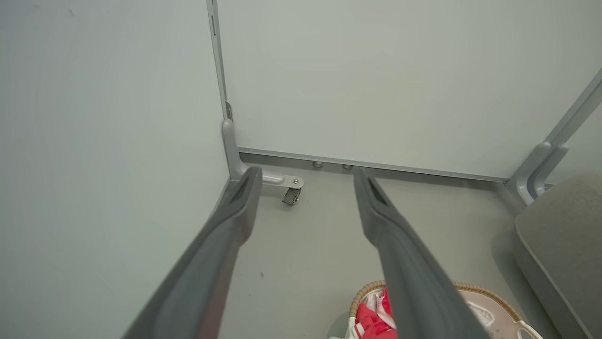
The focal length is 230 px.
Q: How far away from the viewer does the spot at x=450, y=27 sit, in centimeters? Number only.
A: 48.8
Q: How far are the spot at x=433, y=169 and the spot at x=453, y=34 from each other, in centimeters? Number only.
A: 40.7
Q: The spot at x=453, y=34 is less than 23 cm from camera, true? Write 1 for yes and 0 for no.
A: 0
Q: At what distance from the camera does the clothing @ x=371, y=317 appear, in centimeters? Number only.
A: 35.2
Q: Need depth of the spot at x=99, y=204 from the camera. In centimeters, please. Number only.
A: 22.0
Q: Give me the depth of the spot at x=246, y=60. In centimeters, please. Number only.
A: 55.9
